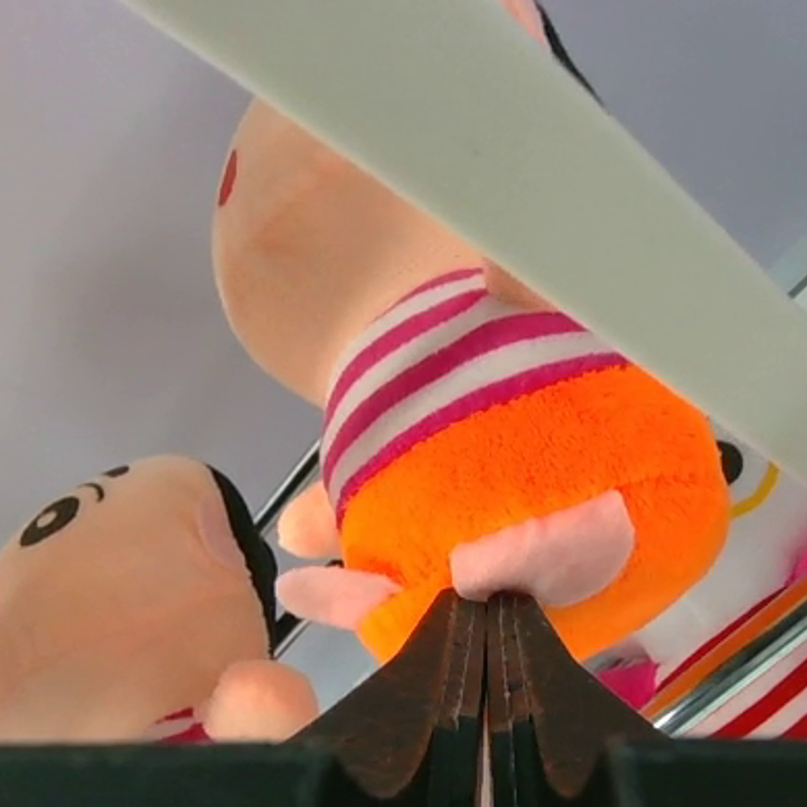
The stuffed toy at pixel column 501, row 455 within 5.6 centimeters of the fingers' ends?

yes

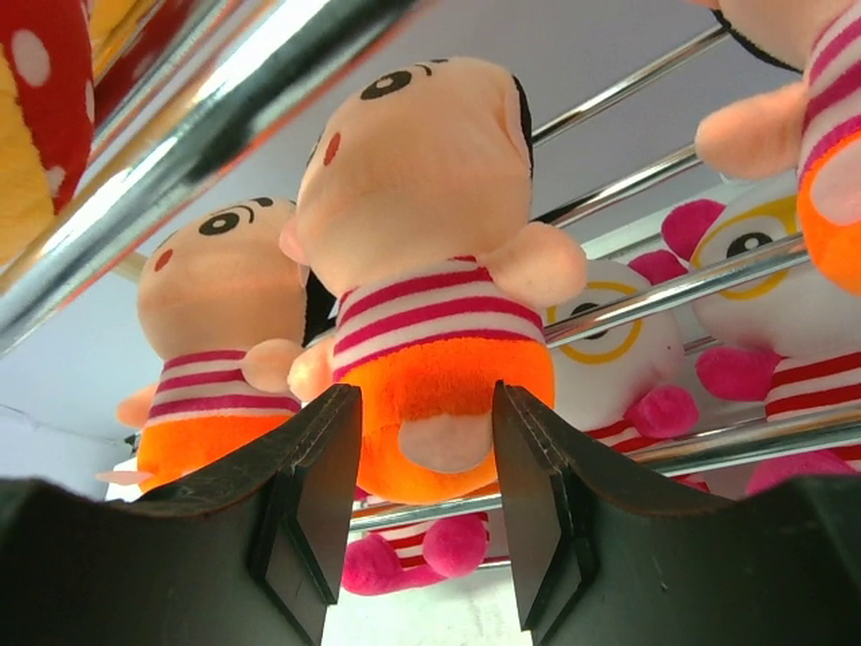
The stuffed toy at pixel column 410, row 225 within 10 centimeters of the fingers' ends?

yes

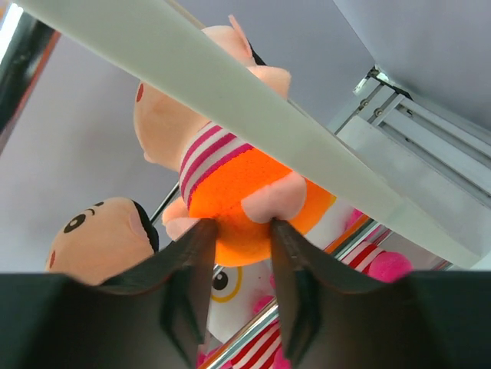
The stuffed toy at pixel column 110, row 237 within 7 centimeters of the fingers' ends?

no

